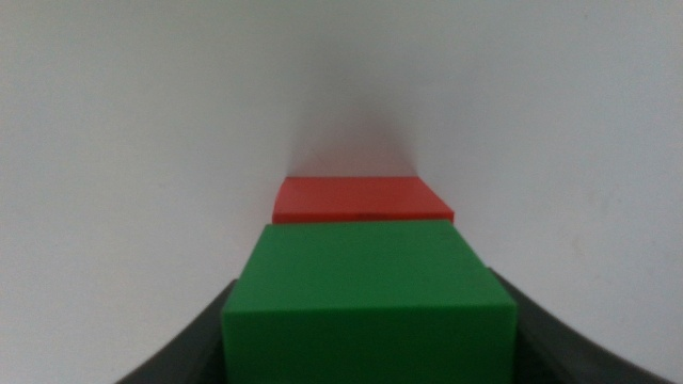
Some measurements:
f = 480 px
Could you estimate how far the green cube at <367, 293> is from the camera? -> Depth: 87 millimetres.
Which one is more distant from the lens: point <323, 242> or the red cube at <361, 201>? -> My answer is the red cube at <361, 201>.
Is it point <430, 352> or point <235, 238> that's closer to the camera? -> It looks like point <430, 352> is nearer.
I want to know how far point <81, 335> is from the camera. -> Its depth is about 180 millimetres.
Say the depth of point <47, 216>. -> Its depth is about 170 millimetres.
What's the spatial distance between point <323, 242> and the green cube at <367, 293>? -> Approximately 28 millimetres.
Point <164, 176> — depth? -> Roughly 168 millimetres from the viewpoint.
